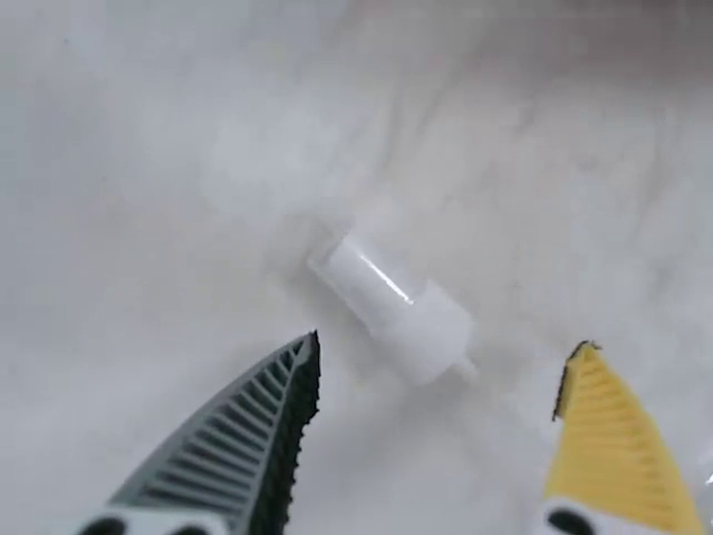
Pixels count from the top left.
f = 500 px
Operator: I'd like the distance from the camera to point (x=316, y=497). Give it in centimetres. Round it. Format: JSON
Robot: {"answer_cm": 15}
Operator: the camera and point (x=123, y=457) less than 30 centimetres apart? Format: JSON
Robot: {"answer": true}
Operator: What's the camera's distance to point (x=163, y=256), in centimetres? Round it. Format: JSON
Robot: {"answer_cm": 14}
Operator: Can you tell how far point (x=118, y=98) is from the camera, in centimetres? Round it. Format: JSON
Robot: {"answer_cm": 13}
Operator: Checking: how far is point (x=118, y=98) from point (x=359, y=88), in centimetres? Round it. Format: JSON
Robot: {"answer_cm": 6}
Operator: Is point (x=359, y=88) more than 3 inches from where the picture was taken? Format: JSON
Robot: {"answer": true}
